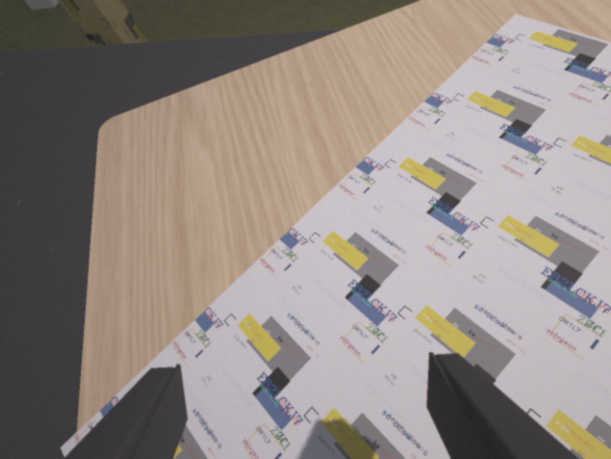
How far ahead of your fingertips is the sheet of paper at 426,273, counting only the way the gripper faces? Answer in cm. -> Looks like 5 centimetres.
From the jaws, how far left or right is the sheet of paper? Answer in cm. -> It's 5 centimetres right.
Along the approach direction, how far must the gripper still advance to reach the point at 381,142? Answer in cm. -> About 10 centimetres.
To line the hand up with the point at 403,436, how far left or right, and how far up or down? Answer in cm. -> Slide 3 centimetres right and 3 centimetres down.
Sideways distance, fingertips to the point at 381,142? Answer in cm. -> It comes to 4 centimetres right.
